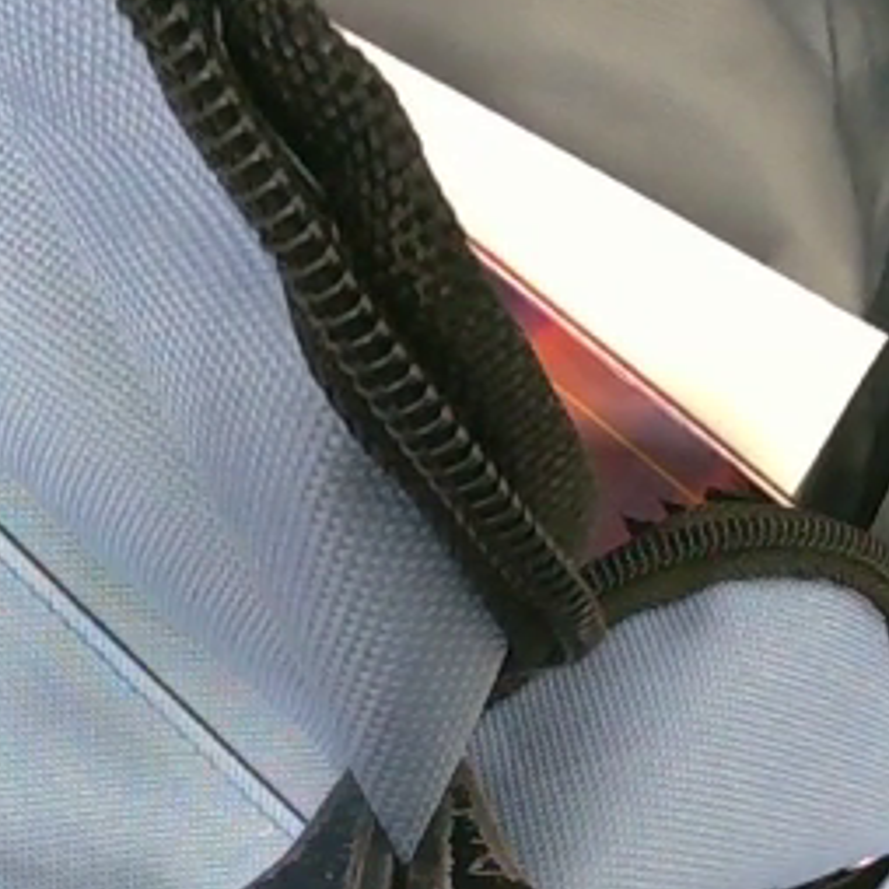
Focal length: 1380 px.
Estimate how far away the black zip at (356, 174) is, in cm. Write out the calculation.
True size ≈ 1.6 cm
Opposite edges: (258, 229), (414, 143)
Size in pixels = √((414 − 258)² + (229 − 143)²) = 178 px
Distance = focal length × true size / size in pixels = 1380 × 1.6 / 178 = 12.4 cm
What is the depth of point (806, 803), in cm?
19.2
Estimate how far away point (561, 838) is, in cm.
17.3
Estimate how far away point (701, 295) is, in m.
0.23
